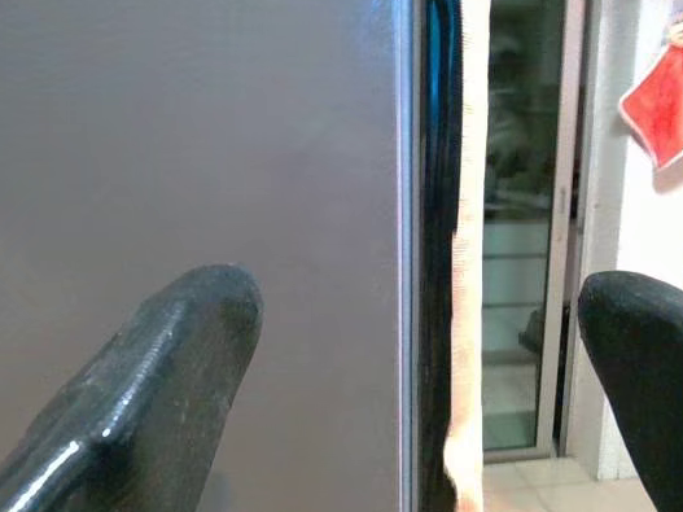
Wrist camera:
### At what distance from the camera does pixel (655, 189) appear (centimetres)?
121.5 cm.

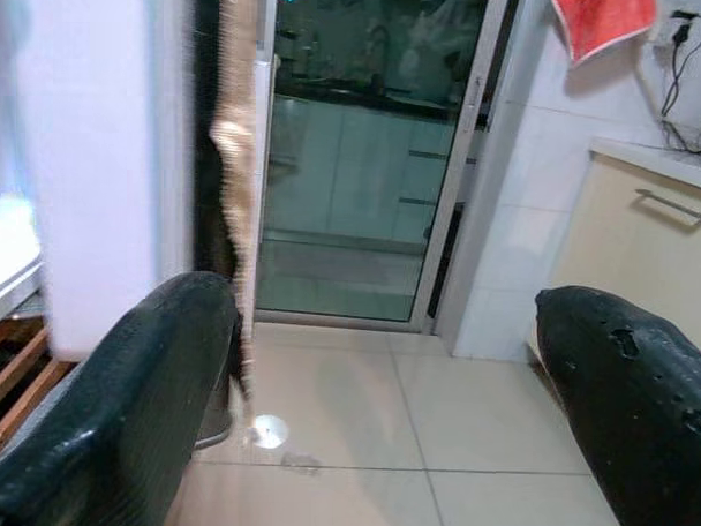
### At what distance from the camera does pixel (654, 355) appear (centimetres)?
6.5 cm.

